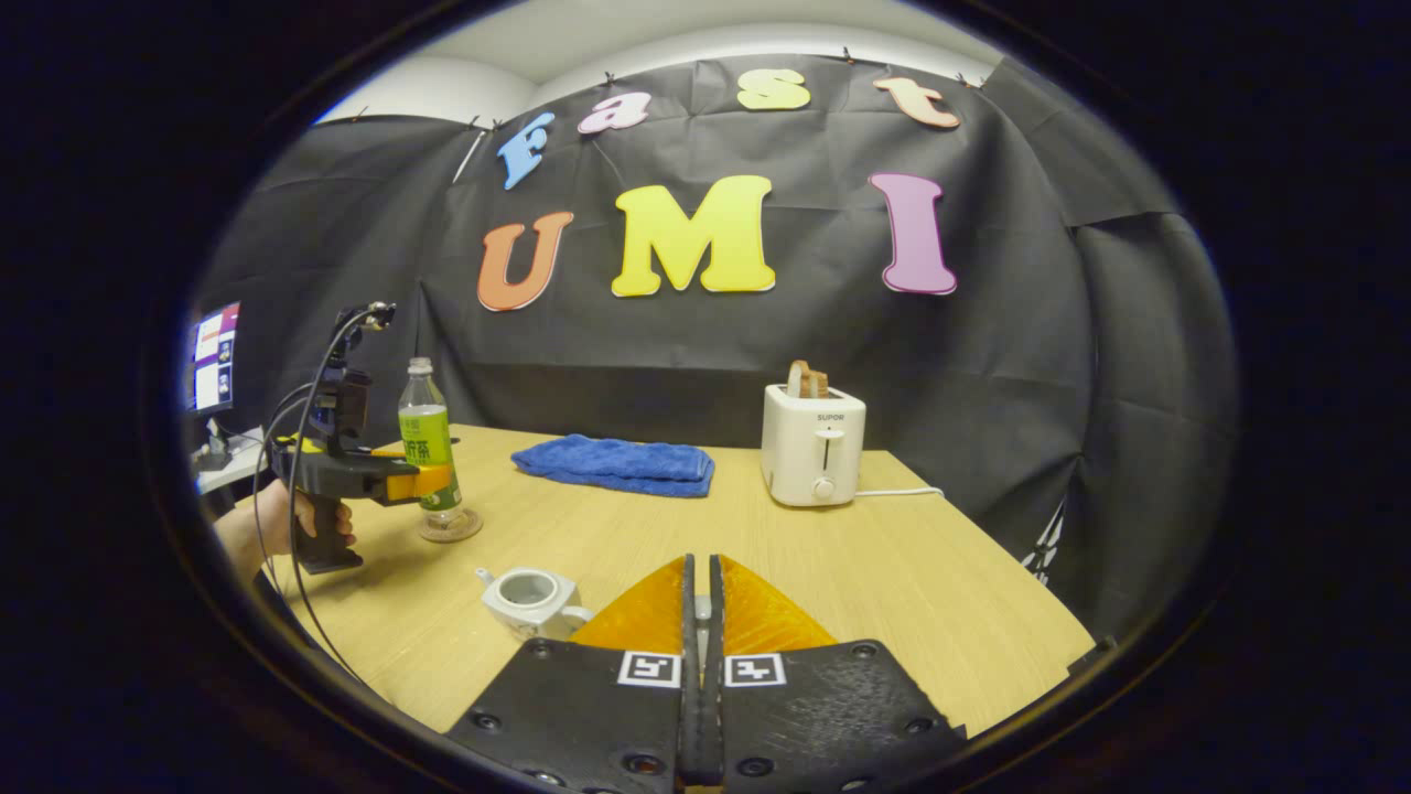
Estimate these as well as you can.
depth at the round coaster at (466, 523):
35cm
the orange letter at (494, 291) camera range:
79cm
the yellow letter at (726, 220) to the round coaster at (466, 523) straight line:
77cm
